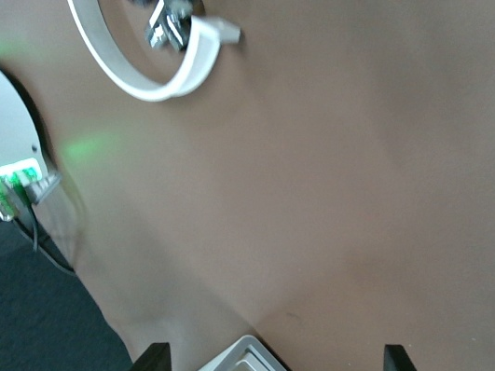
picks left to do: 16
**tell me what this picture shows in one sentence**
it's a view down at a mostly bare brownish surface with a curved white piece at the top, a white device with green lights and cables on the left, part of a pale grey object at the bottom, and two dark gripper tips along the bottom edge.

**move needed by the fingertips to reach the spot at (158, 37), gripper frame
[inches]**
4 inches to the left, 8 inches up, 5 inches forward

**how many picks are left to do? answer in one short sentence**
there are 16 picks left to do.

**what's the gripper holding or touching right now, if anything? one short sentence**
the gripper doesn't seem to be holding or touching anything.

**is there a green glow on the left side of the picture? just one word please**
yes

